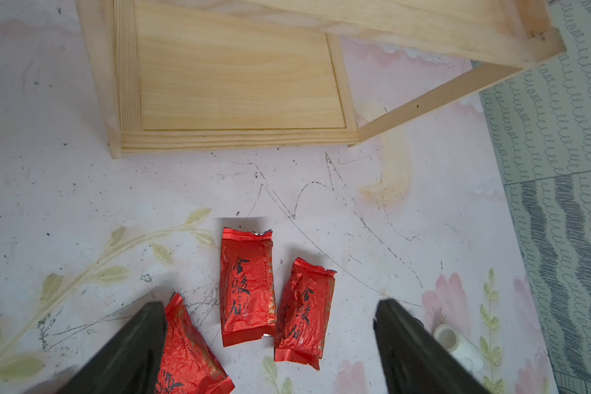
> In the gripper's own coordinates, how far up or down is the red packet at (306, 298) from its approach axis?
For the arm to point straight at the red packet at (306, 298), its up/down shift in gripper coordinates is 6.4 in down.
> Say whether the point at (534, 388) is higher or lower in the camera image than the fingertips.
The point at (534, 388) is lower in the camera image.
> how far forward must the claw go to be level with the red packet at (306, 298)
5.2 in or so.
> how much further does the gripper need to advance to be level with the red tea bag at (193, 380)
That'd be 2.5 in.
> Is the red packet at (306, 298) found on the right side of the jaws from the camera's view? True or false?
True
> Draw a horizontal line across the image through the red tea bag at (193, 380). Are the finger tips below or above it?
The finger tips appear above the red tea bag at (193, 380) in the image.
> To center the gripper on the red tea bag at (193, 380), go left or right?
The red tea bag at (193, 380)? left.
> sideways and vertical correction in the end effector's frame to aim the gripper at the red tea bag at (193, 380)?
Move 2.5 in to the left and 6.5 in down.
